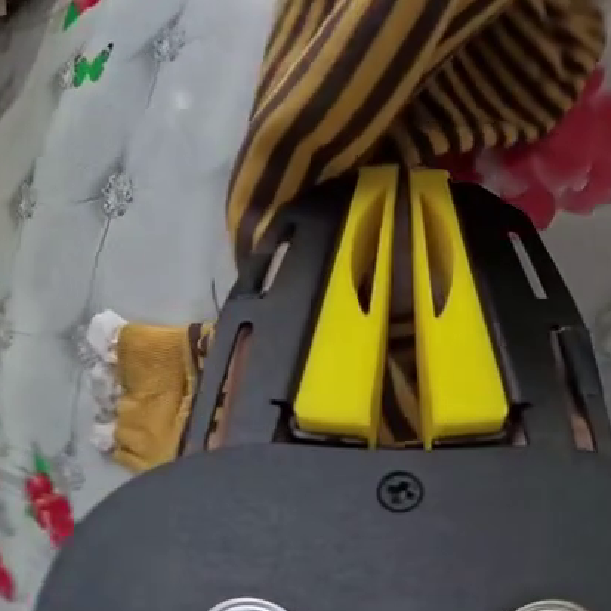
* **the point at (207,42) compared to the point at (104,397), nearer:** The point at (207,42).
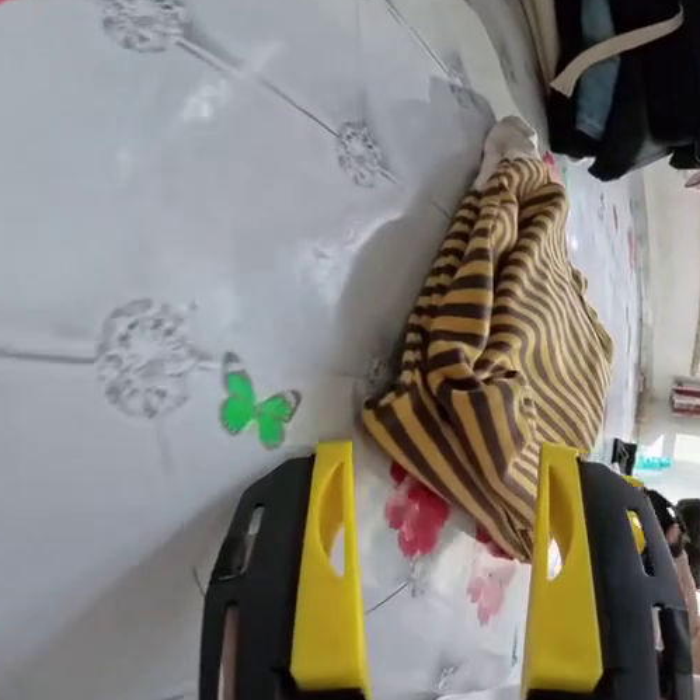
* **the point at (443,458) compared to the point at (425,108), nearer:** The point at (443,458).
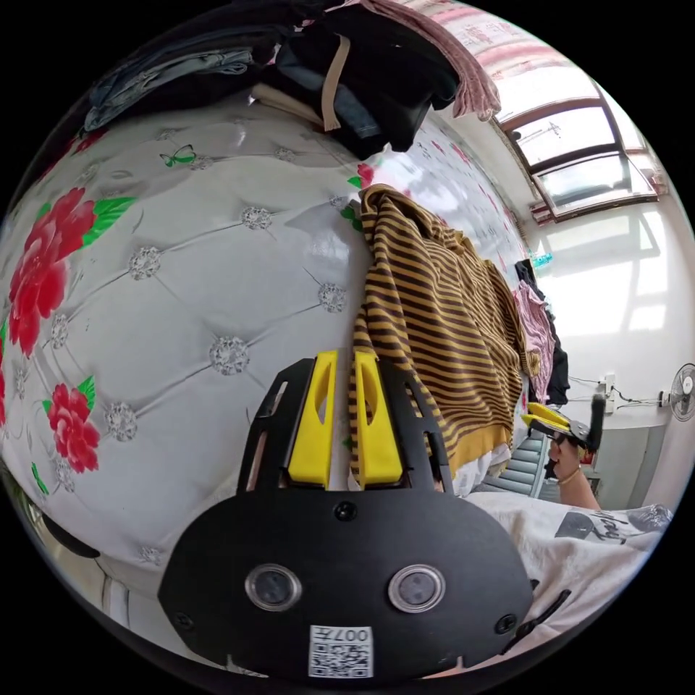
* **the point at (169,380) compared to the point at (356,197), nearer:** The point at (169,380).
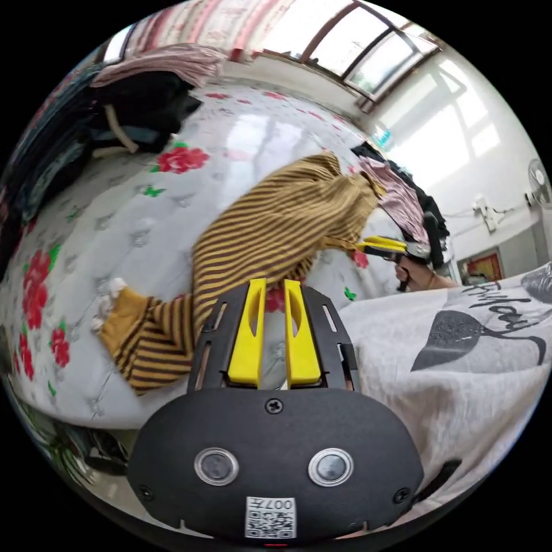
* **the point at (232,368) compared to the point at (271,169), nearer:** The point at (232,368).
